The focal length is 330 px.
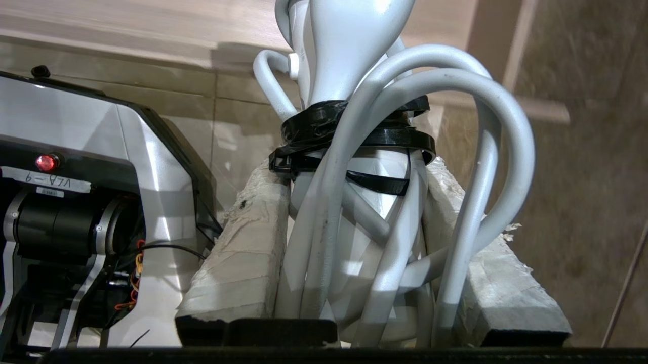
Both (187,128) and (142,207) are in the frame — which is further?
(187,128)

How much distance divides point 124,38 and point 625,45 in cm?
68.2

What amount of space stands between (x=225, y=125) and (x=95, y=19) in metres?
0.338

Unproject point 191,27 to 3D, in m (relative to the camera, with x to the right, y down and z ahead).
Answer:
(-0.202, -0.232, 0.484)

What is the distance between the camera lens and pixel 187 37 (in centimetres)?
48.6

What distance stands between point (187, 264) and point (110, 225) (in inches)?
6.35

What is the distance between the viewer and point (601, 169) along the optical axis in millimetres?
434

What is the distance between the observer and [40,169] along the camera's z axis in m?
0.517

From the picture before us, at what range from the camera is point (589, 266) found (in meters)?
0.435

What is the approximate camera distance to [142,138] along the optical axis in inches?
21.09

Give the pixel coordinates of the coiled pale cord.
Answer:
[488, 155]

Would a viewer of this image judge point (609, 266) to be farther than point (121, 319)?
No

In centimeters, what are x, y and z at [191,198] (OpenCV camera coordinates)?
(-25.0, 2.8, 60.5)

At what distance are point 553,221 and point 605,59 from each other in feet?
0.776

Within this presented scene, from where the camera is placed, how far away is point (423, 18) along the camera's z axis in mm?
532

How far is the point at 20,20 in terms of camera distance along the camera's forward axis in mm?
446

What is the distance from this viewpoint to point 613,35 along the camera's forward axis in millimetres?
438

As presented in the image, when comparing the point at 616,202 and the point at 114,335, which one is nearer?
the point at 616,202
